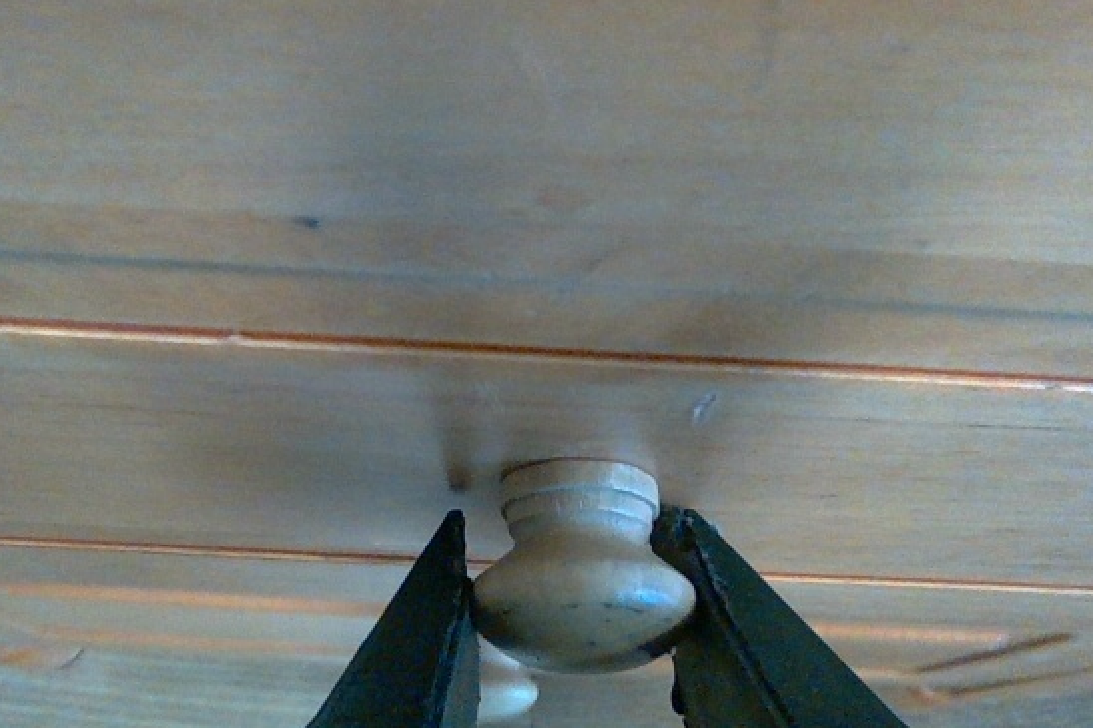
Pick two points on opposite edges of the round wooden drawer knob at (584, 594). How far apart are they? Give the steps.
Real size ≈ 2.2 cm
Opposite edges: (584, 459), (584, 671)
Apparent size = 671 - 459 = 212 px
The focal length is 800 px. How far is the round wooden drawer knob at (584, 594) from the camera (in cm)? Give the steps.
Distance = focal length · real size / apparent size = 800 · 2.2 / 212 = 8.3 cm
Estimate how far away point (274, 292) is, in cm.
6.1
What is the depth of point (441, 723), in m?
0.065
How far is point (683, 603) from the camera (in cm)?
7.9
